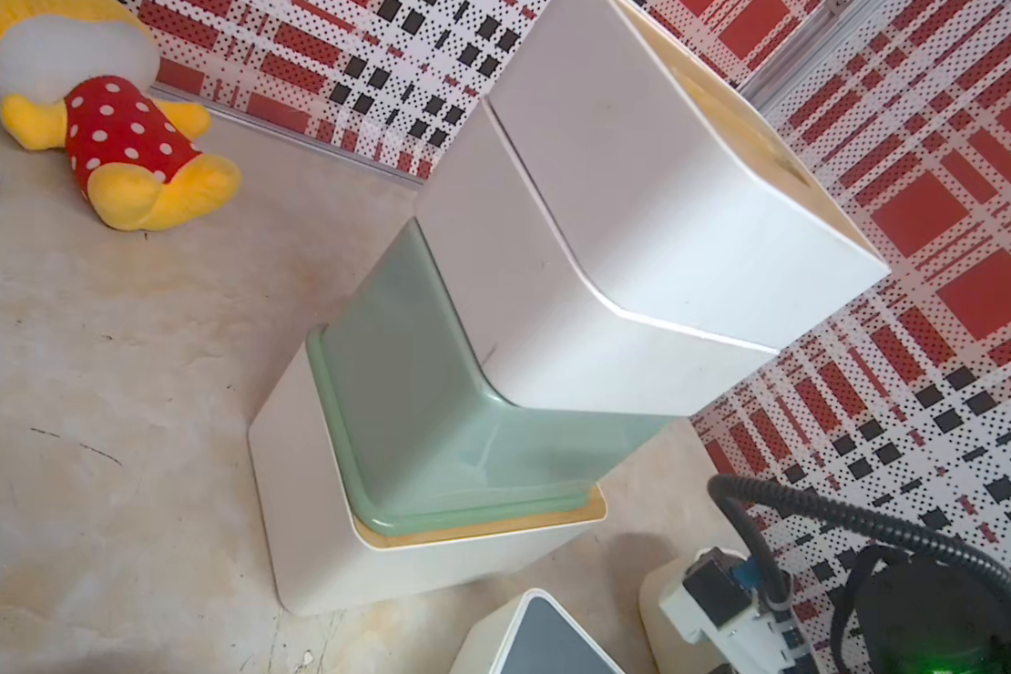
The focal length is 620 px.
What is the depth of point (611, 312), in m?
0.225
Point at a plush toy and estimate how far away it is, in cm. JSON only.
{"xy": [68, 59], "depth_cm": 40.4}
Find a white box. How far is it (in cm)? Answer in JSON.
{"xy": [706, 230], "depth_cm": 20.5}
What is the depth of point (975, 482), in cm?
65.8
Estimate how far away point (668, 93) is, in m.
0.201
